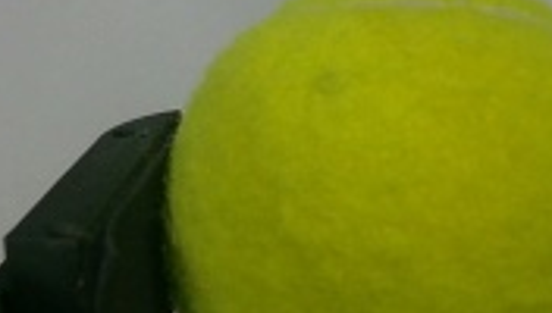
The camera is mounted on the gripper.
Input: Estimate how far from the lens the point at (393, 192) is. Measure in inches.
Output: 2.7 inches
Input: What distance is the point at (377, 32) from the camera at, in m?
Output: 0.075 meters
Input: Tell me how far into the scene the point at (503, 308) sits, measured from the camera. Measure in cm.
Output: 6.7 centimeters
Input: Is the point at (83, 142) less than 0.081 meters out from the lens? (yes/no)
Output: No
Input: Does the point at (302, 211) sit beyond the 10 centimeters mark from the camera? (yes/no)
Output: No
